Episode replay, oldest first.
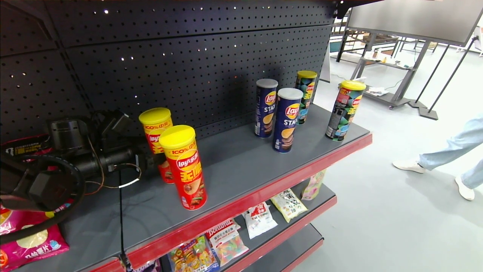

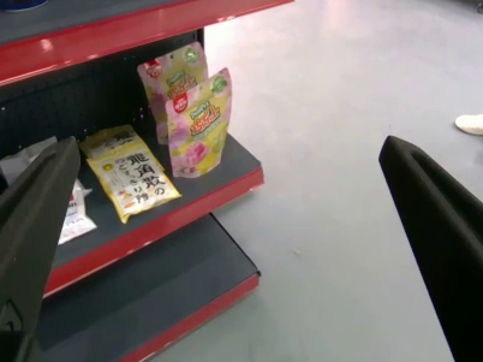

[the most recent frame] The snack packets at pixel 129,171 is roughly 5.0 inches across.
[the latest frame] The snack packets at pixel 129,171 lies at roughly 32.9 inches from the camera.
